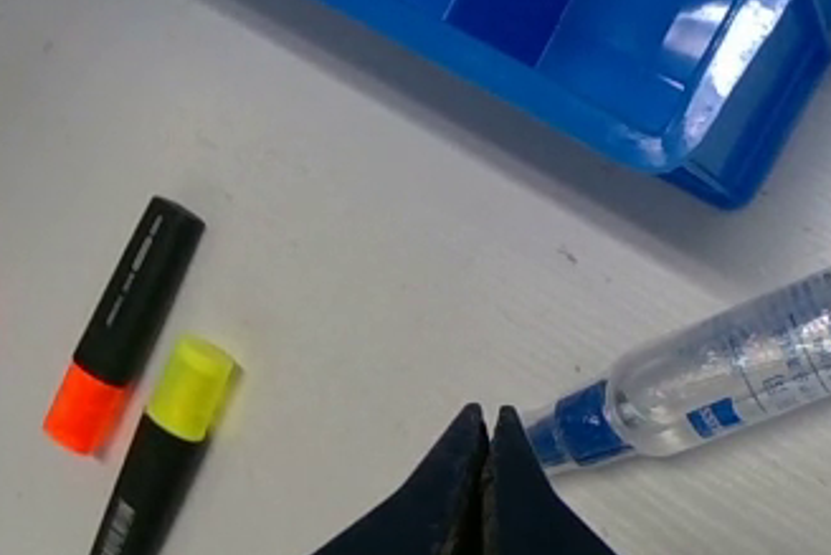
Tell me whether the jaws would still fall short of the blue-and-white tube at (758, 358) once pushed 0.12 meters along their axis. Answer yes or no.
no
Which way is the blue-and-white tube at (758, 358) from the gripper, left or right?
right
